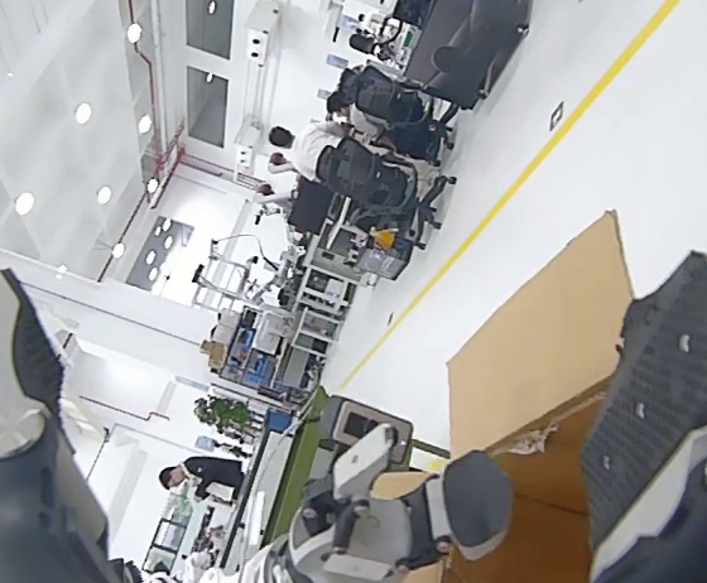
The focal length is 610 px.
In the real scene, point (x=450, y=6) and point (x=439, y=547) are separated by 4.4 metres, point to point.
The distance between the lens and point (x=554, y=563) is 0.6 metres.
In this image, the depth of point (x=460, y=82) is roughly 4.5 metres.
